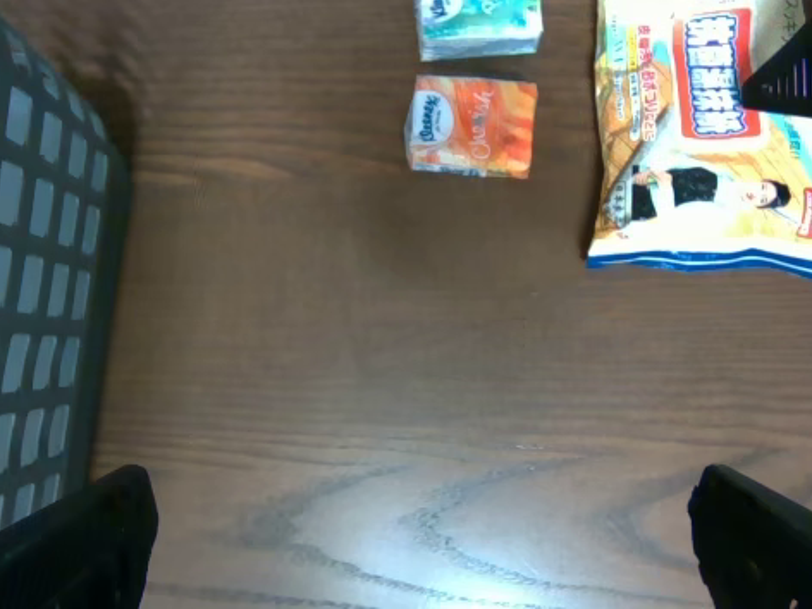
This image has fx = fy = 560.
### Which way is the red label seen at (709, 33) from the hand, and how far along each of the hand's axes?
6.7 inches right; 2.8 inches up; 11.4 inches forward

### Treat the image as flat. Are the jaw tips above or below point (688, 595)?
above

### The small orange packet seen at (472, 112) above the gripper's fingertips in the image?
yes

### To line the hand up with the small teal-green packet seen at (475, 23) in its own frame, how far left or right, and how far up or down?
1.4 inches right; 2.9 inches up

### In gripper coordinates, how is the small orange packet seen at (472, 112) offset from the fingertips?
1.3 inches right; 1.1 inches up; 10.7 inches forward

